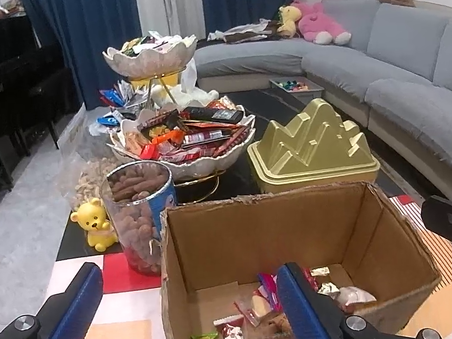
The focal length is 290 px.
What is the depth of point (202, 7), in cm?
217.3
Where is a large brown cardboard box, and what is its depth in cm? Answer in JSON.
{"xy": [348, 229], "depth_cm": 31.3}
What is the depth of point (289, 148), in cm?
38.4
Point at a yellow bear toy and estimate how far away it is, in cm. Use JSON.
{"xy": [91, 214], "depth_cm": 42.9}
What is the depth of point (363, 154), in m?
0.373
